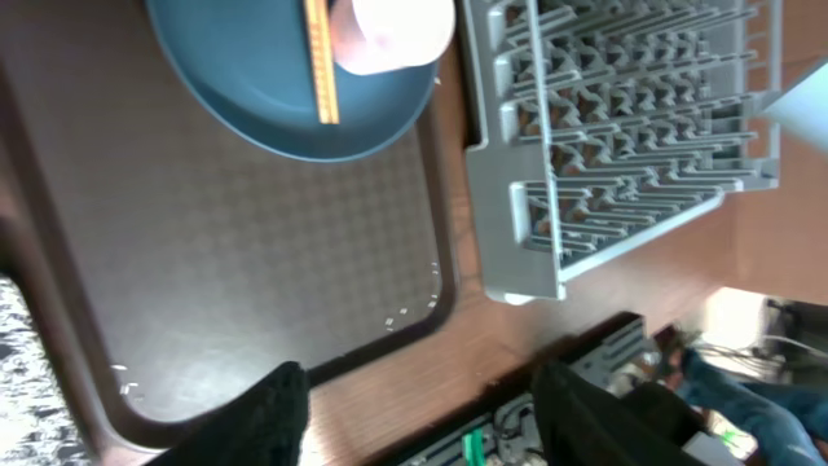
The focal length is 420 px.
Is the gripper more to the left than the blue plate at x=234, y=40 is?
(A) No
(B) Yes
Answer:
A
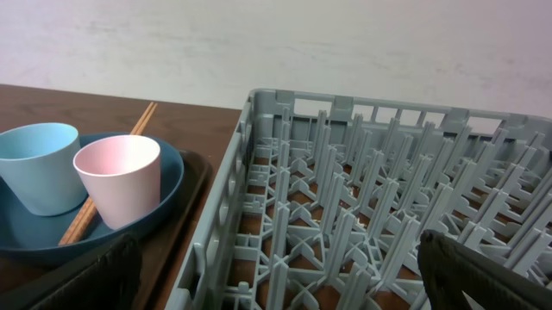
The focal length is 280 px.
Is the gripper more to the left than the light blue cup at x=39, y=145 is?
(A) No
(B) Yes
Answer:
A
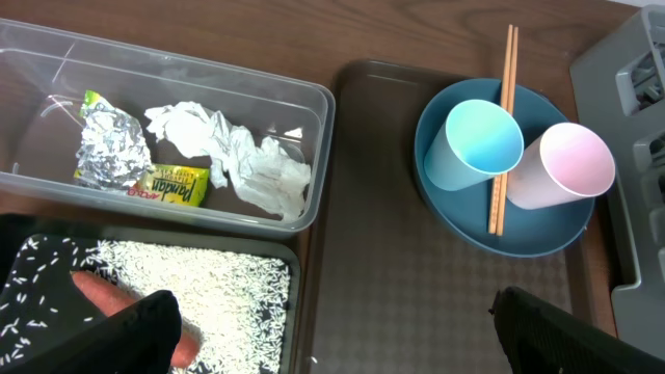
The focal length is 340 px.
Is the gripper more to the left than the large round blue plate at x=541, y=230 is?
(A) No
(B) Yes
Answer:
B
